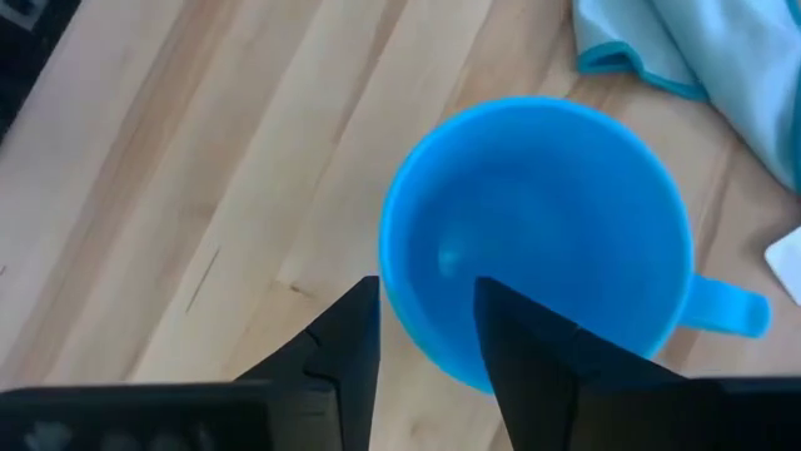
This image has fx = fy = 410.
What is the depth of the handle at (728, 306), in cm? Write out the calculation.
Actual size ≈ 1.4 cm
Opposite edges: (722, 332), (734, 286)
Apparent size = √((734 − 722)² + (332 − 286)²) = 48 px
Distance from the camera = focal length × actual size ÷ apparent size = 410 × 1.4 ÷ 48 = 12.0 cm
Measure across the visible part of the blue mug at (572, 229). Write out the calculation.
Actual size ≈ 8.2 cm
Opposite edges: (380, 269), (682, 207)
Apparent size = √((682 − 380)² + (269 − 207)²) = 308 px
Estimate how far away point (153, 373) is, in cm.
20.9
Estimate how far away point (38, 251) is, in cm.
22.4
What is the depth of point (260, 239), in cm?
21.4
